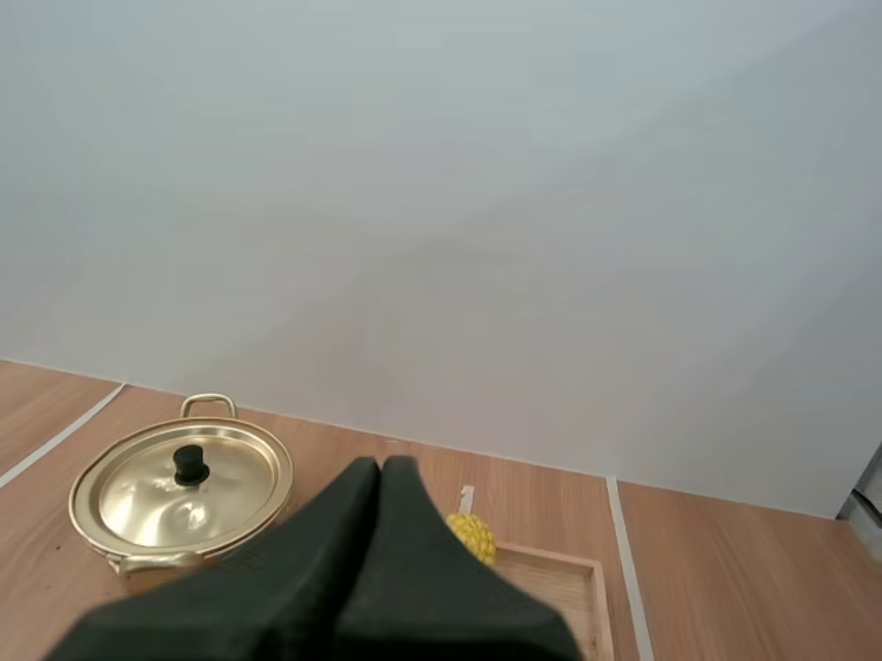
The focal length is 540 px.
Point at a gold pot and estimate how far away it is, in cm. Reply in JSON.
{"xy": [185, 489], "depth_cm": 43.5}
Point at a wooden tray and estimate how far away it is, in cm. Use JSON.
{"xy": [565, 581], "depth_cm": 47.9}
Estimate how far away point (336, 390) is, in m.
0.636
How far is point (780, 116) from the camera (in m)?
0.444
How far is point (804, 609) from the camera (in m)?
0.492
